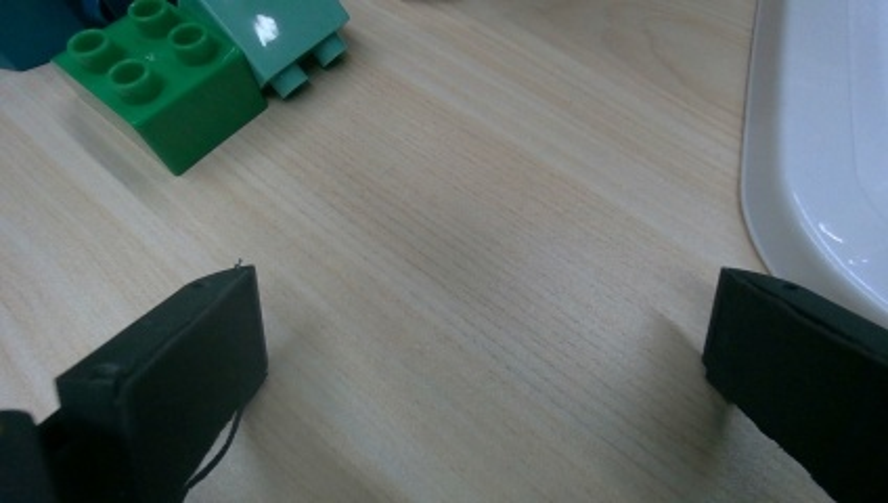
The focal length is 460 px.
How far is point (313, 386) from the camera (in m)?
0.095
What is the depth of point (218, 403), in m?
0.068
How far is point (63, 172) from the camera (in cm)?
12.0
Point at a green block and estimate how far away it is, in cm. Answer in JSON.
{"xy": [156, 66], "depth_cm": 11.0}
